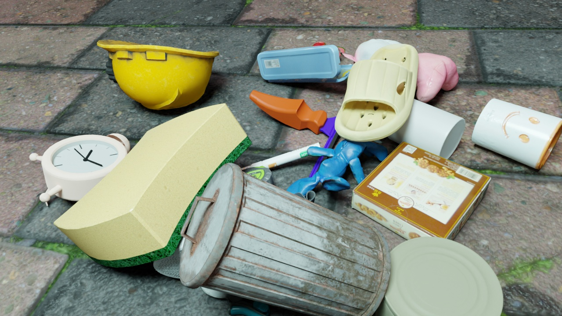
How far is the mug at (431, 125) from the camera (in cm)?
68.0
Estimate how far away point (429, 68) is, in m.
0.766
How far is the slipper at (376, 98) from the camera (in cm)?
66.3
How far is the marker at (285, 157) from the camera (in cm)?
67.8
